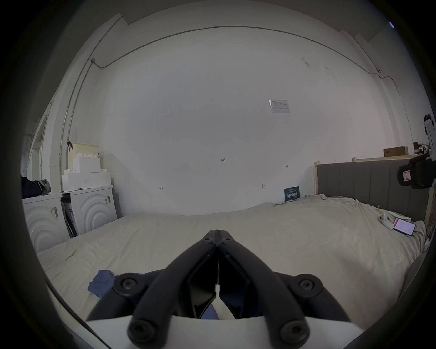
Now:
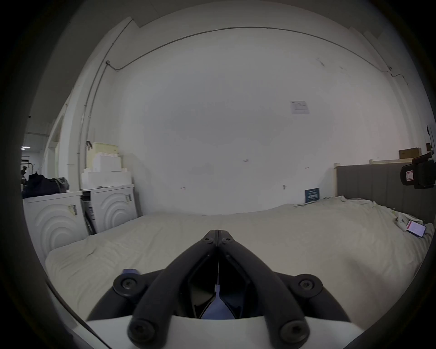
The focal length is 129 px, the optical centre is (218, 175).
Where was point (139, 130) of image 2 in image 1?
[119, 129]
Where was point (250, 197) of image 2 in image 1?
[227, 197]
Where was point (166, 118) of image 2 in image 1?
[145, 118]
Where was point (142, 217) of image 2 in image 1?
[122, 218]
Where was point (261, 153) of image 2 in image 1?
[238, 152]
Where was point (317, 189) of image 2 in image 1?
[297, 188]
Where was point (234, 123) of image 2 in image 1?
[212, 122]
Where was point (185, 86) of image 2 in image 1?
[165, 85]
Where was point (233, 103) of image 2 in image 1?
[211, 102]
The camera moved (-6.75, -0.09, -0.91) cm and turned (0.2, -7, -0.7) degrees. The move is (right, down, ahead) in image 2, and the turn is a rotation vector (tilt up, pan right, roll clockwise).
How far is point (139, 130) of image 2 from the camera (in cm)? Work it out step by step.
Match in image 1: (119, 129)
Lens distortion: too large to triangulate
Estimated depth ≈ 135.8 cm
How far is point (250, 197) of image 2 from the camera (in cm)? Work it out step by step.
Match in image 1: (227, 197)
Lens distortion: small
Without the rotation = (227, 197) rotated by (-0.2, 7, 0.7) degrees = (243, 198)
Disparity in x = 243 − 250 = -7 px, too small to triangulate
Estimated depth ≈ 116.6 cm
